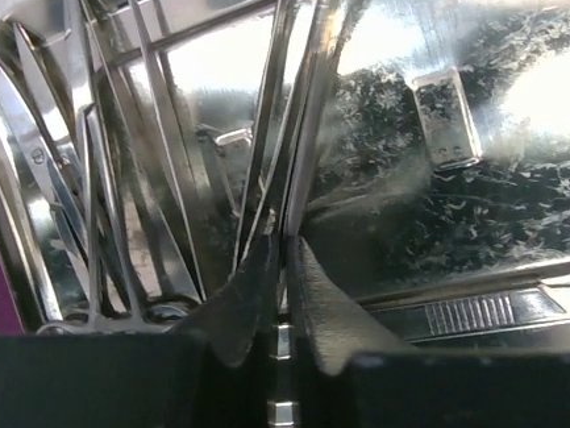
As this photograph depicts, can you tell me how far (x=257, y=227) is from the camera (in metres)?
0.15

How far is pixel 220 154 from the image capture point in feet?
0.51

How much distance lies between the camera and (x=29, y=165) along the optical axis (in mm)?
174

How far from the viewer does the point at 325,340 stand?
0.250 ft

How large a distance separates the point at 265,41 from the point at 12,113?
0.304 feet

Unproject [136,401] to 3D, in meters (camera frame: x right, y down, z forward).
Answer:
(-0.009, 0.011, 0.032)

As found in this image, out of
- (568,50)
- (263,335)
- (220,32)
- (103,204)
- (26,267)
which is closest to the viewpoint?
(263,335)

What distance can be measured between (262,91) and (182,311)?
0.241ft

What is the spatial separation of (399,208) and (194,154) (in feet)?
0.21

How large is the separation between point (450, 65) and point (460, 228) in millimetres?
43

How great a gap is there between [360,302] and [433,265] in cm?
2.4

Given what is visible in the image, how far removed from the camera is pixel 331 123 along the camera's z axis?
0.466 feet

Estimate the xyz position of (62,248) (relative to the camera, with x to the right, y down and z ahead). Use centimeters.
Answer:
(-7.7, 1.2, 18.0)

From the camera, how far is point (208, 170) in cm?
15.6

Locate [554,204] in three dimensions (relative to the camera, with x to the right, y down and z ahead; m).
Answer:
(0.068, -0.002, 0.130)

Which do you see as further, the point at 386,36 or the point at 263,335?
the point at 386,36

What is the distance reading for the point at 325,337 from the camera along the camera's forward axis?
0.253 ft

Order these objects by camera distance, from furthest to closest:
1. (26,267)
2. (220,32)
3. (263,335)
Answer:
(26,267) → (220,32) → (263,335)

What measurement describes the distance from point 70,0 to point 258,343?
13.0cm

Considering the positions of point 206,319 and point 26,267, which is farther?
point 26,267

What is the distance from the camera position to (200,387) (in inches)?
1.62

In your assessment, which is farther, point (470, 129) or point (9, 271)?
point (9, 271)

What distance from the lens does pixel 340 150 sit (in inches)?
5.63
